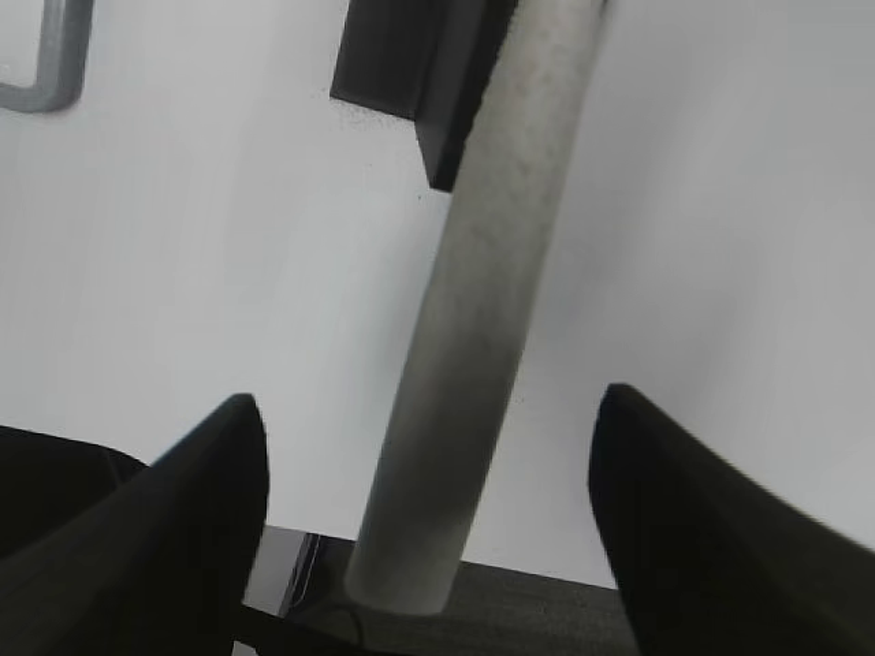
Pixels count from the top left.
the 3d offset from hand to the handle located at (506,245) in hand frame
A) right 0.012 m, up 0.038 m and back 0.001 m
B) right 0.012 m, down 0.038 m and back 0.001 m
A) right 0.012 m, up 0.038 m and back 0.001 m
